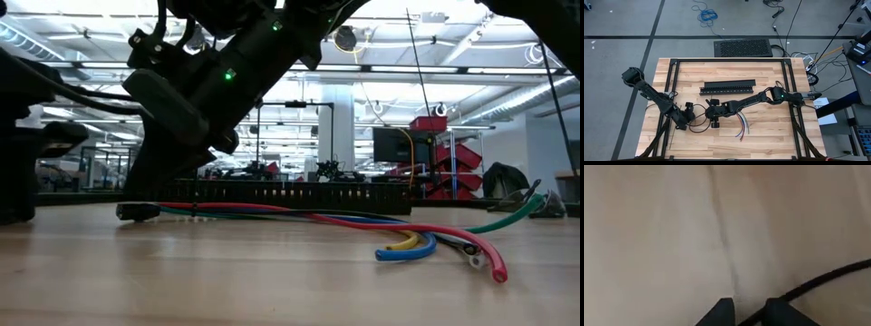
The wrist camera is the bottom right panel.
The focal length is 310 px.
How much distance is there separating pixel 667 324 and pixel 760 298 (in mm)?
32

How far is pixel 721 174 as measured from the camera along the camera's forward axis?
107mm

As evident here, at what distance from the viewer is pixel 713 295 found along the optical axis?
0.100m

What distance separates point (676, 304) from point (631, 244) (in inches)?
1.04

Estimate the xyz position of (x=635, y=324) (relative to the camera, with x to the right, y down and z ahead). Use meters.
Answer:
(-0.031, 0.027, 0.102)

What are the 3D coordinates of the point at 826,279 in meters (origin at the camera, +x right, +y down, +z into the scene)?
(0.031, 0.011, 0.097)

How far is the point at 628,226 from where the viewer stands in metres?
0.108

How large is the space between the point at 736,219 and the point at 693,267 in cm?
2.2

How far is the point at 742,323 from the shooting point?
0.098 meters

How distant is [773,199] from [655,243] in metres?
0.042

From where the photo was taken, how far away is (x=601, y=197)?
111mm

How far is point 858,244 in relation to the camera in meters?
0.097

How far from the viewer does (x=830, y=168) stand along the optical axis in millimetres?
103

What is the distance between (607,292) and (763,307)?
0.054 metres

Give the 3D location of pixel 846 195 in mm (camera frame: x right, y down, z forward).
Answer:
(39, -16, 101)

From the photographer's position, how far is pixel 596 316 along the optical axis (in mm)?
104

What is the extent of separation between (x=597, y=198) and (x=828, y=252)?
8.3 cm

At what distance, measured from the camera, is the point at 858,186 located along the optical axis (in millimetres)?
101
